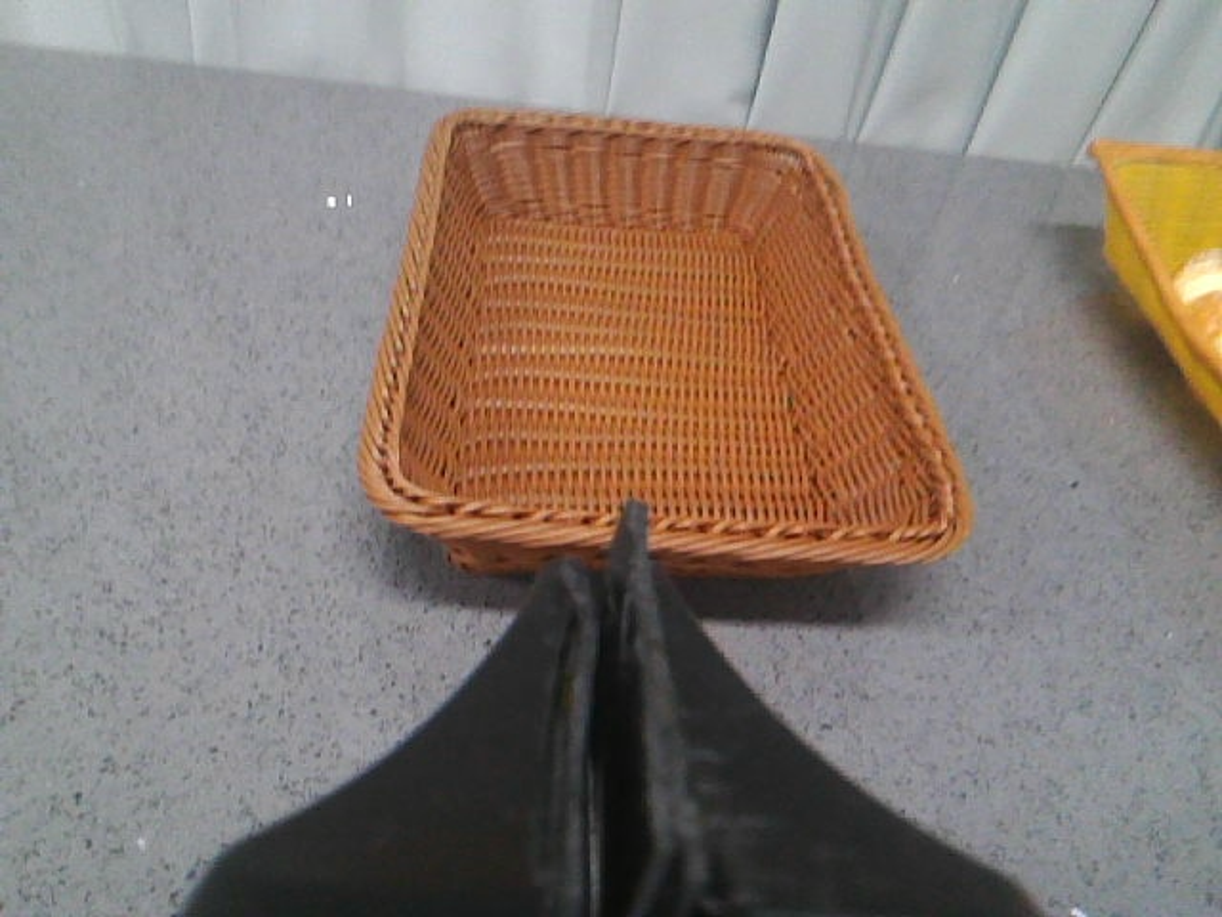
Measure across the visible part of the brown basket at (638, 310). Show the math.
Actual size ≈ 24.4 cm
Opposite edges: (382, 340), (905, 347)
Apparent size = √((905 − 382)² + (347 − 340)²) = 523 px
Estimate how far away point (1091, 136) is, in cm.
78.2
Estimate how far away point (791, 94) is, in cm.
74.4
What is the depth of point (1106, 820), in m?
0.354
